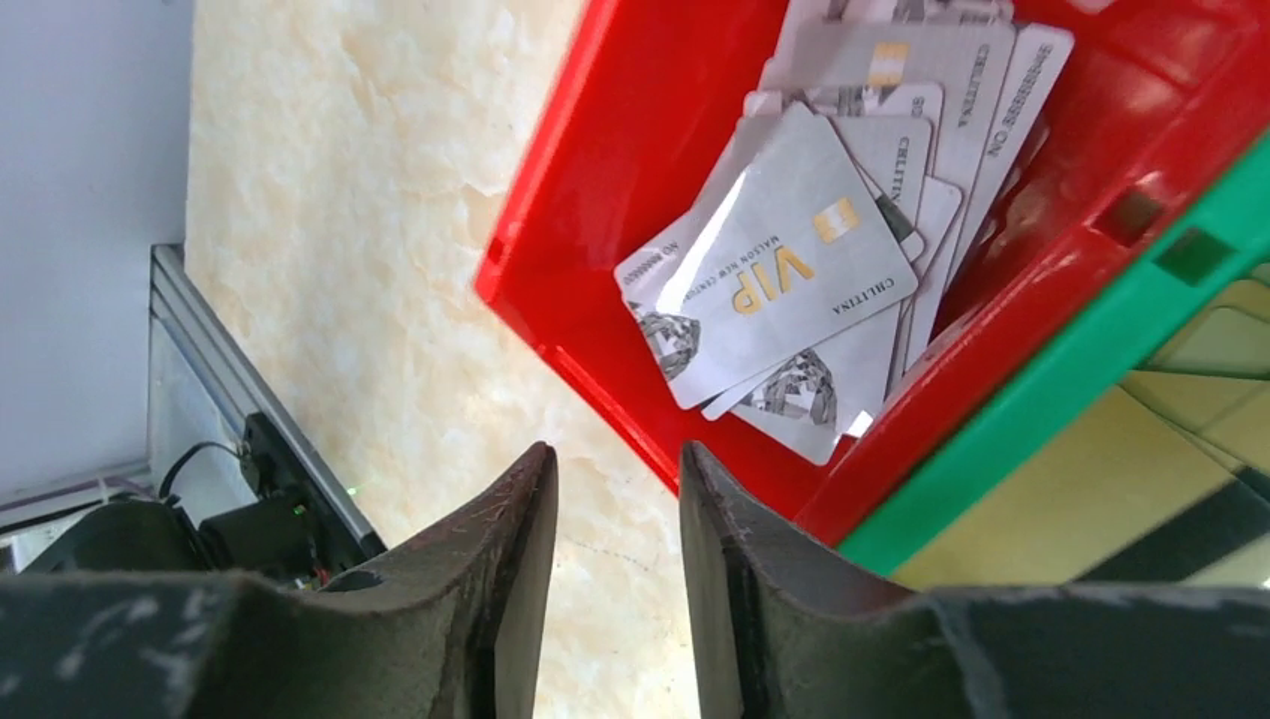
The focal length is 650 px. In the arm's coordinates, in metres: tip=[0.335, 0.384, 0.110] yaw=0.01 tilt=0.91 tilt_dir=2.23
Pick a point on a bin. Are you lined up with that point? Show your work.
Bin: at (1152, 71)
Where the gripper would land if lowered vertically: (751, 399)
Error right in the image ≈ 0.088 m
Error up in the image ≈ 0.085 m
Image right, in the arm's axes = (cos(yaw), sin(yaw)) = (cos(0.01), sin(0.01)) = (1.000, 0.010)
Image up, in the arm's axes = (-sin(yaw), cos(yaw)) = (-0.010, 1.000)
Move = error right × image right + error up × image up = 0.088 × (1.000, 0.010) + 0.085 × (-0.010, 1.000) = (0.087, 0.086) m
Goal = tip + move = (0.335, 0.384) + (0.087, 0.086) = (0.422, 0.470) m
Length of the move = √(0.087² + 0.086²) = 0.122 m
Lined up (within 0.02 m)? 0.122 ≥ 0.02, so no
